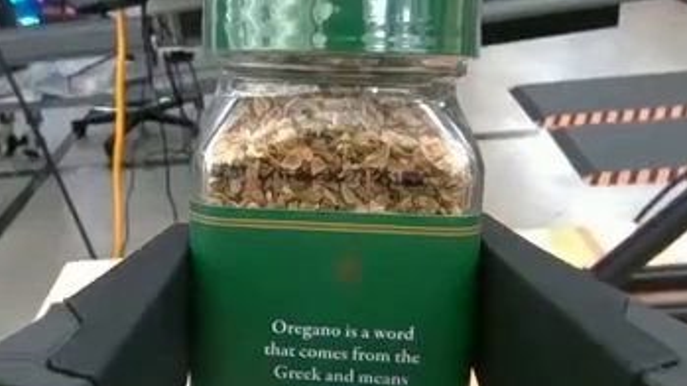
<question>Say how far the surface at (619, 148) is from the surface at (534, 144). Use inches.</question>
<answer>Approx. 11.8 inches</answer>
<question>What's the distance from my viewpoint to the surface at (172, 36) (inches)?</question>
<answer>Approx. 37.8 inches</answer>
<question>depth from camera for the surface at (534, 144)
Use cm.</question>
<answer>Approx. 261.4 centimetres</answer>
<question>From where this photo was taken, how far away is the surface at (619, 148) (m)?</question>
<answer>Approx. 2.527 metres</answer>
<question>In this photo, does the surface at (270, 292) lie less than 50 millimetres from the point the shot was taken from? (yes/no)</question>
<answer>No</answer>
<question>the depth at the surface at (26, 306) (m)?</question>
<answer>Approx. 1.893 metres</answer>
